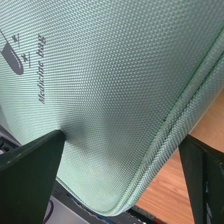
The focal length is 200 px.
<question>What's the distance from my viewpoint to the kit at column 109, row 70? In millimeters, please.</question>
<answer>97 mm</answer>
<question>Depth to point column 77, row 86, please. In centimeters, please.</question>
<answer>11.5 cm</answer>
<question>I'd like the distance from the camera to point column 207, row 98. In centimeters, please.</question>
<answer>8.4 cm</answer>
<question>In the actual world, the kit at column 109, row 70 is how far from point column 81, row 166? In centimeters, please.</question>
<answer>8.9 cm</answer>
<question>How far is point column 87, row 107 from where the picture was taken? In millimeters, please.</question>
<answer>118 mm</answer>
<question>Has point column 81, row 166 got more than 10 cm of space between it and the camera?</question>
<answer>Yes</answer>
